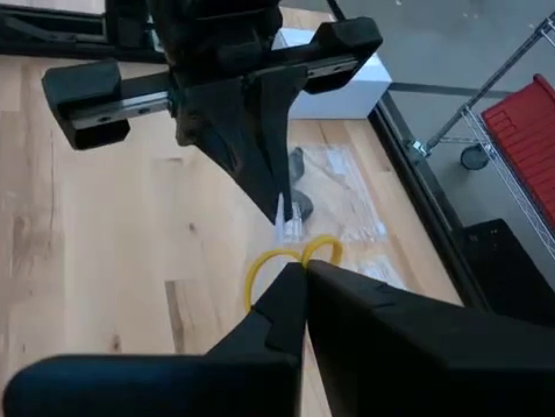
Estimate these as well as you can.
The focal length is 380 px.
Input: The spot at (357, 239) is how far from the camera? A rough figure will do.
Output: Looks like 48 centimeters.
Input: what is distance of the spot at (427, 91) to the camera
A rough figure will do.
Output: Somewhere near 215 centimeters.
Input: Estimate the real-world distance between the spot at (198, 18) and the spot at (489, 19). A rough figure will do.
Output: approx 361 centimeters
